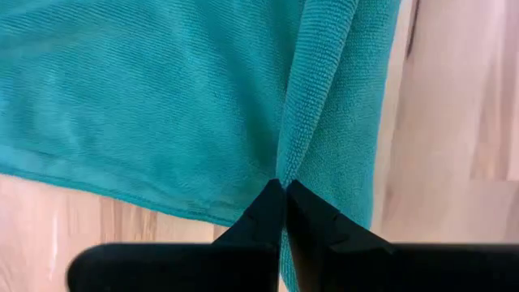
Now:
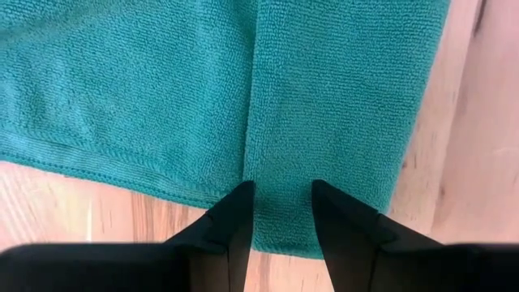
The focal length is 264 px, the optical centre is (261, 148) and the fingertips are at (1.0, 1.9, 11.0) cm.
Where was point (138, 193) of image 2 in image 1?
[117, 201]
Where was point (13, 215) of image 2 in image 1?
out of view
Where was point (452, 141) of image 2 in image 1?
[396, 146]
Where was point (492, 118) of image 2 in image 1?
[427, 125]
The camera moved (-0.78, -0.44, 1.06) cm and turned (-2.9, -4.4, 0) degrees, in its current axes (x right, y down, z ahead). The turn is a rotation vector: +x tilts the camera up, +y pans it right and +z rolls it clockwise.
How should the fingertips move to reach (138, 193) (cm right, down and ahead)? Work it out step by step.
Match in image 1: (117, 201)
Lens distortion: too large to triangulate
Depth by eye: about 12.6 cm
Right of the camera = (x - centre x) * depth / focal length = (138 - 261) * 12.6 / 264 = -5.9 cm
Down from the camera = (y - centre y) * depth / focal length = (193 - 148) * 12.6 / 264 = 2.1 cm
From the fingertips = (right, down, depth) - fingertips = (-5.9, 2.1, 12.6) - (1.0, 1.9, 11.0) = (-6.9, 0.2, 1.6) cm
If I closed now, would that point be between the fingertips? no
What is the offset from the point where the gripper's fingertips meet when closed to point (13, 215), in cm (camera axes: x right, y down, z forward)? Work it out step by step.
Match in image 1: out of view, so can't triangulate
Depth by eye: about 13.2 cm
Right of the camera: about -12.6 cm
Down from the camera: about 3.4 cm
From the fingertips = (right, down, depth) - fingertips = (-12.6, 3.4, 13.2) - (1.0, 1.9, 11.0) = (-13.6, 1.5, 2.2) cm
If I closed now, would that point be between the fingertips? no
